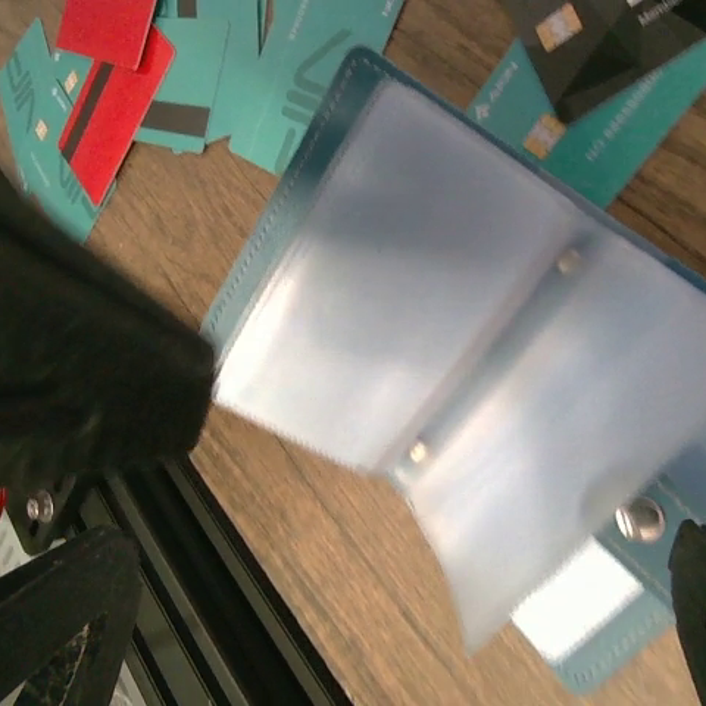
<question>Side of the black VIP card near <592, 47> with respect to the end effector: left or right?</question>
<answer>Right</answer>
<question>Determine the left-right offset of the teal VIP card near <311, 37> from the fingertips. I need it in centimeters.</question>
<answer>3.4 centimeters left</answer>
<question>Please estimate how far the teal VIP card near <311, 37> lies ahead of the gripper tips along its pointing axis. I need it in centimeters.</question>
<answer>About 16.5 centimeters</answer>
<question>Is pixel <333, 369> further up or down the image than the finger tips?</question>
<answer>Up</answer>
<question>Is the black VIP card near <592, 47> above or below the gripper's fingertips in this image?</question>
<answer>Above</answer>
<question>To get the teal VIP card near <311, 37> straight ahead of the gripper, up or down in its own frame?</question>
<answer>Up</answer>
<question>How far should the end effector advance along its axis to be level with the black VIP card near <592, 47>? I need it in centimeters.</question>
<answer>About 10.5 centimeters</answer>
